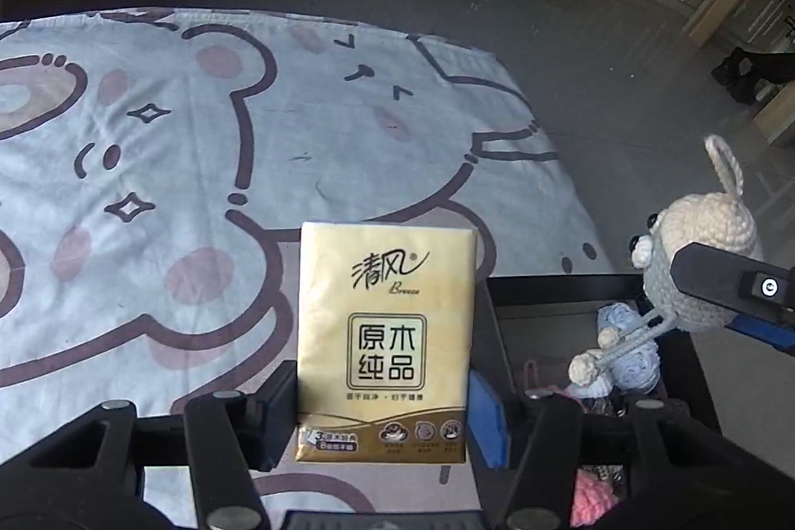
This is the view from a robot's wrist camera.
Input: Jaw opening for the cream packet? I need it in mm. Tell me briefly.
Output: Approximately 49 millimetres.
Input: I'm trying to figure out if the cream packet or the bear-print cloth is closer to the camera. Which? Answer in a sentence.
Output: The cream packet is closer.
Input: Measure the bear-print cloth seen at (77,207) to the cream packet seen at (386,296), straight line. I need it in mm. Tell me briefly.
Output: Close to 284 millimetres.
